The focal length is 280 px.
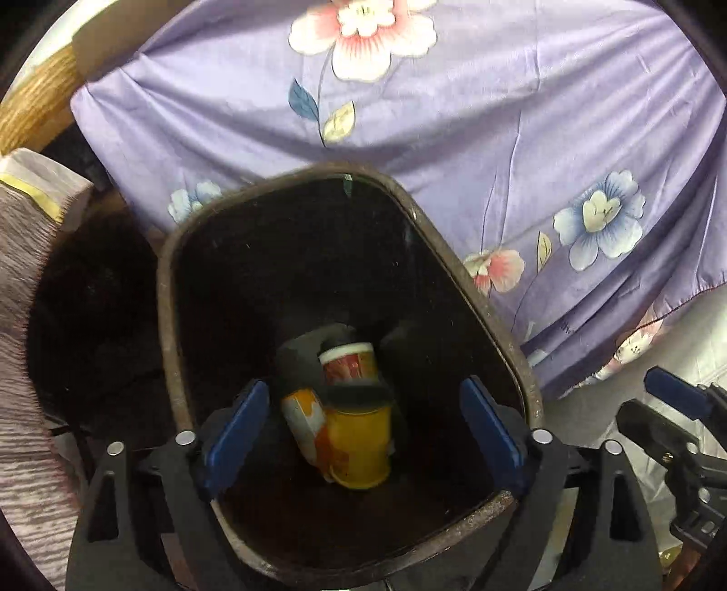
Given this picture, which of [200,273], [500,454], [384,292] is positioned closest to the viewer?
[500,454]

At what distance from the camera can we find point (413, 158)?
11.18 inches

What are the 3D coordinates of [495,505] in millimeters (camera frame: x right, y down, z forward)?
(72, 111, 111)

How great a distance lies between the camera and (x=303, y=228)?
27.1cm

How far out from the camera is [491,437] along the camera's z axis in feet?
0.259

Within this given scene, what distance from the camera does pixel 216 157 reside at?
29.7 cm

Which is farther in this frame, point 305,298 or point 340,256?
point 305,298

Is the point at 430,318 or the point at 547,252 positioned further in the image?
the point at 547,252

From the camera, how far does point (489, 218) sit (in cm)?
29.9

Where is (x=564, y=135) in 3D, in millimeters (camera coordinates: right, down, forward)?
(213, -180, 197)

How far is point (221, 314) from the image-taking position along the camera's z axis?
252mm

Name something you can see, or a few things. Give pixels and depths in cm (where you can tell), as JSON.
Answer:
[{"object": "striped grey cover", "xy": [12, 367]}, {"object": "red cup", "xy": [352, 365]}, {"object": "yellow can", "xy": [361, 447]}, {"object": "dark bin", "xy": [165, 318], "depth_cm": 15.4}]

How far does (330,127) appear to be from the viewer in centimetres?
25.5

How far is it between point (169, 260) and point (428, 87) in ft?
0.929

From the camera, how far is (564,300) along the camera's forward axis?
0.283 m

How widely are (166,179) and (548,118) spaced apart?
1.686ft

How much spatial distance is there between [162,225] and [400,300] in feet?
1.304

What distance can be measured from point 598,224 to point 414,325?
253 millimetres
